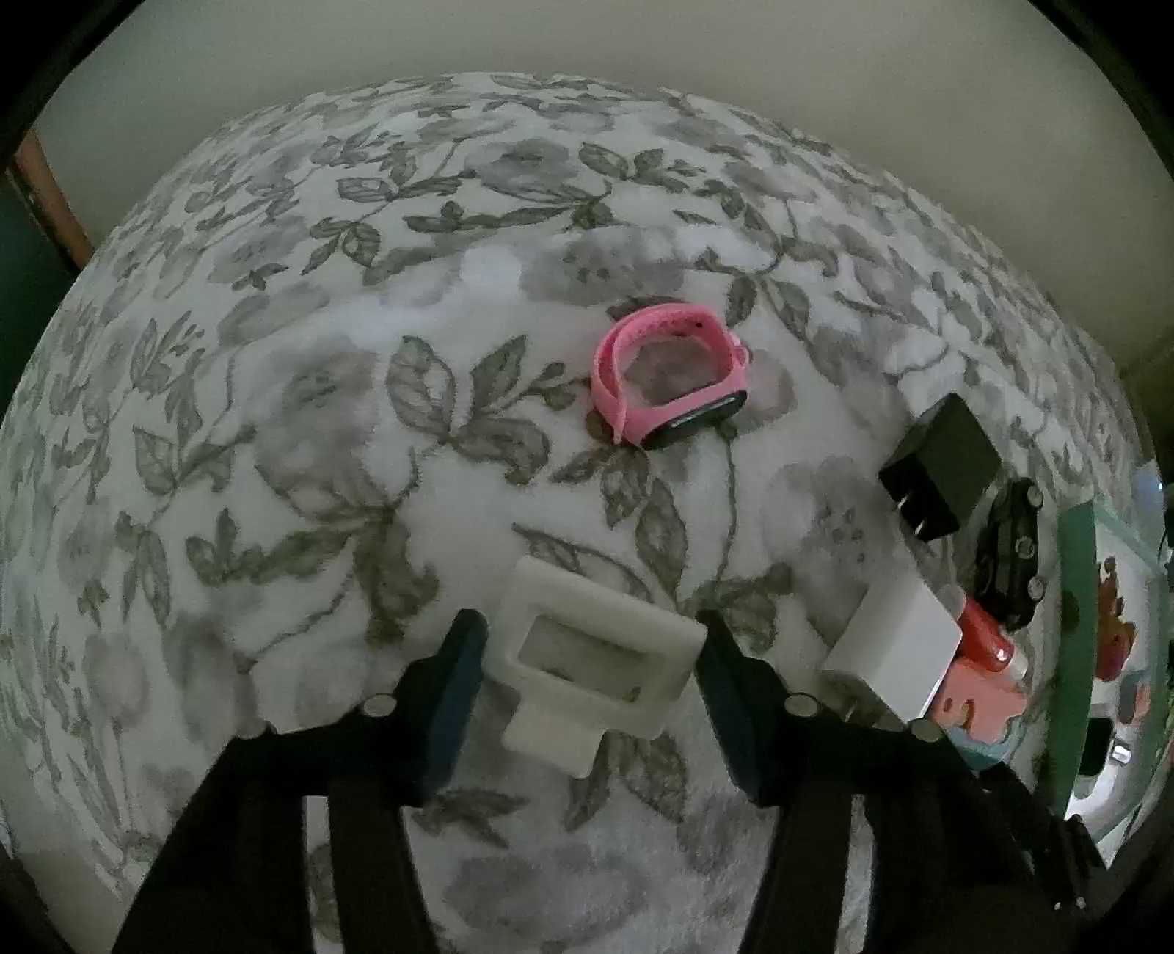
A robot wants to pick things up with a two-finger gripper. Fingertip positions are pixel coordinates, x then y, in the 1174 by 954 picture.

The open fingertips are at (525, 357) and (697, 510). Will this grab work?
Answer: No

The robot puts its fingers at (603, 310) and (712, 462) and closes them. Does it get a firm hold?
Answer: Yes

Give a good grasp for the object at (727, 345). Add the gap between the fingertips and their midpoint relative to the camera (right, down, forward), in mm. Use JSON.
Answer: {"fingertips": [[618, 307], [718, 454]], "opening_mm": 72, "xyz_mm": [30, -48, 160]}

